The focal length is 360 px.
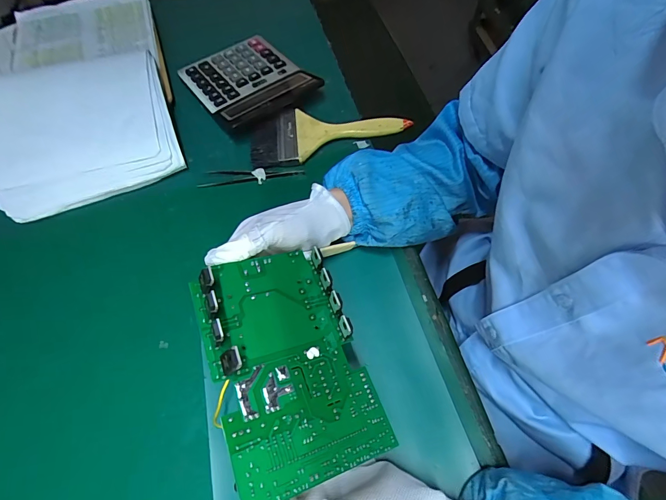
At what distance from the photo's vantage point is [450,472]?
30.1cm

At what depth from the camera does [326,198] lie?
356 mm

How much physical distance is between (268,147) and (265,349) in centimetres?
28.1

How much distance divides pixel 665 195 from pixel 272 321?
0.257 m

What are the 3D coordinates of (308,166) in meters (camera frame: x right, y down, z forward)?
(-0.031, -0.107, 0.469)

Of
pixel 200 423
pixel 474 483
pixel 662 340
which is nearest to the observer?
pixel 662 340

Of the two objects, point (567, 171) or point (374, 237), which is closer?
point (567, 171)

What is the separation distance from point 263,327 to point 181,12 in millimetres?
668

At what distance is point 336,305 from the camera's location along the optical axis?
295mm

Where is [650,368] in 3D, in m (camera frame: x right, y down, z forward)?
(0.190, 0.071, 0.218)

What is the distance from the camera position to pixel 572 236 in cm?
23.6

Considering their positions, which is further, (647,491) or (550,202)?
(647,491)

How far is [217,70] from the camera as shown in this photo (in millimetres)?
538

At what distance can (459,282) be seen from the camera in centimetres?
44.7

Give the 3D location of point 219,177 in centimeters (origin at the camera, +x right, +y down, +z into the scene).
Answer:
(-14.3, -9.1, 45.7)

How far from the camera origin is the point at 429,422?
0.324 metres

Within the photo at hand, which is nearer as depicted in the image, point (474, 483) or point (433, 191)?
point (474, 483)

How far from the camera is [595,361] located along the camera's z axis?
249 millimetres

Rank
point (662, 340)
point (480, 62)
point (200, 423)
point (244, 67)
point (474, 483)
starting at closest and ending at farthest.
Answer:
point (662, 340) → point (474, 483) → point (200, 423) → point (244, 67) → point (480, 62)

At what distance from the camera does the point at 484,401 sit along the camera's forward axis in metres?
0.422

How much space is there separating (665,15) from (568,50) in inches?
1.68

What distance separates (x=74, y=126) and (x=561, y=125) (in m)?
0.503

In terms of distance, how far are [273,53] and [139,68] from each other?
0.188m
